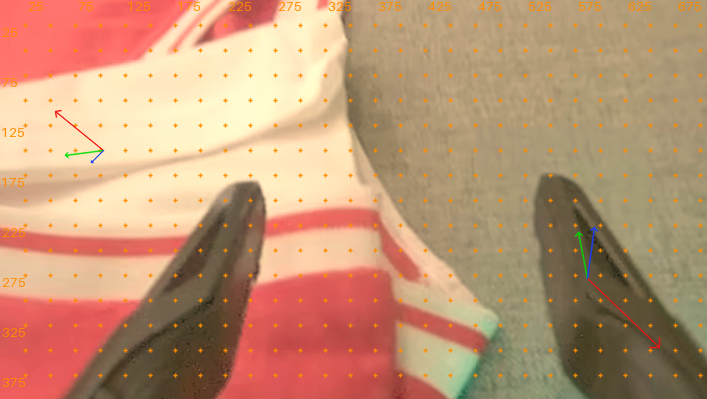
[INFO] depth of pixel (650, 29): 16.9 cm
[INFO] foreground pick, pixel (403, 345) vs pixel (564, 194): Pixel (564, 194)
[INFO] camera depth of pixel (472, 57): 17.6 cm
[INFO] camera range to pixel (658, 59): 16.1 cm
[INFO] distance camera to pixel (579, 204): 9.7 cm
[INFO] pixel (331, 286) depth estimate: 11.4 cm
